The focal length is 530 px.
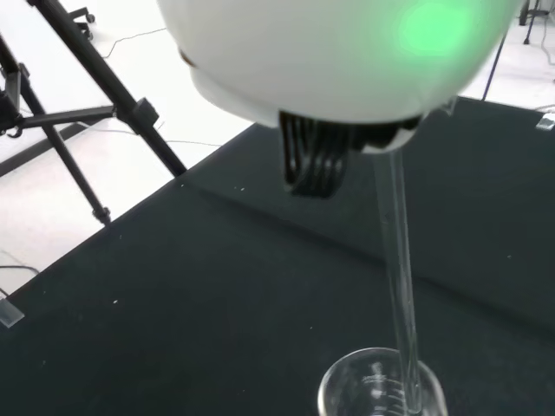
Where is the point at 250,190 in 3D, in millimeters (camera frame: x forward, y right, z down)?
(632, -36, -22)

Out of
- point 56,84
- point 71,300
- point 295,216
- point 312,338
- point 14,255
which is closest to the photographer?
point 312,338

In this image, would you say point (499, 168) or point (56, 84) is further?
point (56, 84)

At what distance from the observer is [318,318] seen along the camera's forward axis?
1.530ft

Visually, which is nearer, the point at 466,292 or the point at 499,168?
the point at 466,292

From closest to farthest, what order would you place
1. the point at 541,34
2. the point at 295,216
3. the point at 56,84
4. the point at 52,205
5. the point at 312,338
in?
the point at 312,338, the point at 295,216, the point at 52,205, the point at 56,84, the point at 541,34

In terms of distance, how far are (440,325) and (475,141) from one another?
291 mm

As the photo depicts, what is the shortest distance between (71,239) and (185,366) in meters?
1.459

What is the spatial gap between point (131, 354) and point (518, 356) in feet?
1.042

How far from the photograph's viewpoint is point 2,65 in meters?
0.779

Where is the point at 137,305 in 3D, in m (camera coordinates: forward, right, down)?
(0.510, -0.137, 0.093)

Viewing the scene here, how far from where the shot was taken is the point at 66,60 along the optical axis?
234.6cm

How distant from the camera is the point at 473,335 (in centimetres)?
43.2

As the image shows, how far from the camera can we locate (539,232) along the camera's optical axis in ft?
1.687

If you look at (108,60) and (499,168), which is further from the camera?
(108,60)

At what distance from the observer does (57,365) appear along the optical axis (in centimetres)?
46.6

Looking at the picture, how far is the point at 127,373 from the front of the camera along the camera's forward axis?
44.9cm

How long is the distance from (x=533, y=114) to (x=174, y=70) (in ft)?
7.766

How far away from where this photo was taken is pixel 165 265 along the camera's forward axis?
549mm

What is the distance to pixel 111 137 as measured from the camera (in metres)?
2.243

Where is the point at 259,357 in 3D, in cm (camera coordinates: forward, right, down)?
(44.3, -1.7, 12.4)

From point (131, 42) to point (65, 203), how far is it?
1608 mm

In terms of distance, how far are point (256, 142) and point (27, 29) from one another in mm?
1898
